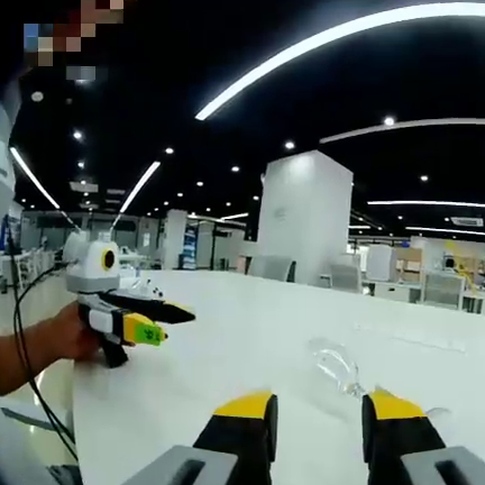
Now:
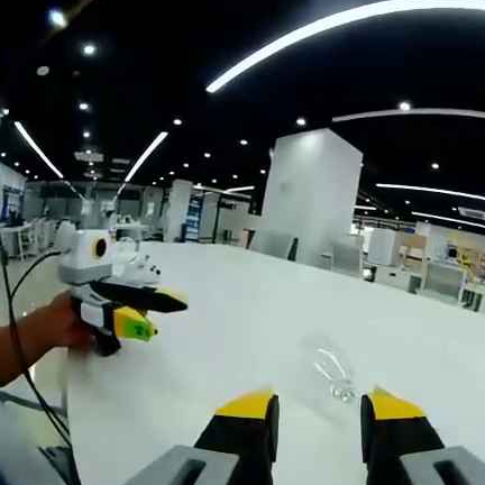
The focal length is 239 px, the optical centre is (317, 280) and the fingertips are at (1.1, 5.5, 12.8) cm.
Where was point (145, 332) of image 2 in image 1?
[155, 337]
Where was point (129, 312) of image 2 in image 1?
[139, 317]
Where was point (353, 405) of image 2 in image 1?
[358, 402]
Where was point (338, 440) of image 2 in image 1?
[343, 435]
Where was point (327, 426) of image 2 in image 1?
[331, 421]
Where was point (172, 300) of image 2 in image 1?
[180, 311]
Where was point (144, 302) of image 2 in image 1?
[152, 313]
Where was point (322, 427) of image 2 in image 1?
[326, 423]
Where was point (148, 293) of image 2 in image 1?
[156, 305]
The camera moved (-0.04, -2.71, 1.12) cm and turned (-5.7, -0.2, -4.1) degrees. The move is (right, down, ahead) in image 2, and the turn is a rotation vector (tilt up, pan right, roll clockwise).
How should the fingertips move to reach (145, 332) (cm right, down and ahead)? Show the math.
In image 1: (155, 337)
Lens distortion: too large to triangulate
Estimated depth ≈ 16.4 cm
Right of the camera ≈ -14.9 cm
Down from the camera ≈ 4.5 cm
Offset = (right, down, depth) − fingertips = (-14.9, 4.5, 16.4) − (1.1, 5.5, 12.8) = (-16.0, -1.0, 3.6) cm
Between the fingers? no
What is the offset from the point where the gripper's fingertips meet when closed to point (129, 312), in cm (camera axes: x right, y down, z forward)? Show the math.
In image 1: (139, 317)
Lens distortion: too large to triangulate
Estimated depth ≈ 16.4 cm
Right of the camera ≈ -16.9 cm
Down from the camera ≈ 2.9 cm
Offset = (right, down, depth) − fingertips = (-16.9, 2.9, 16.4) − (1.1, 5.5, 12.8) = (-18.0, -2.6, 3.6) cm
Between the fingers? no
